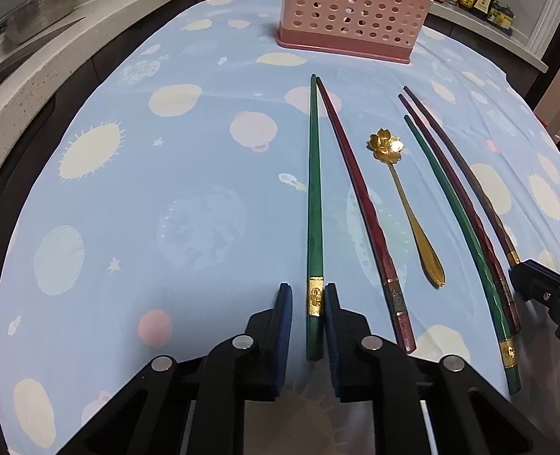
> What's the depth of the cloth near (154, 200) in this frame in millimeters? A rough figure will do.
151
> Let me know whether the point at (258, 160) is farther from the camera than 270mm.
No.
> Compare the point at (472, 259) with the point at (379, 35): which one is closer to the camera?
point at (472, 259)
> Which sits further from the lens, the green chopstick near (314, 183) or the point at (418, 284)?
green chopstick near (314, 183)
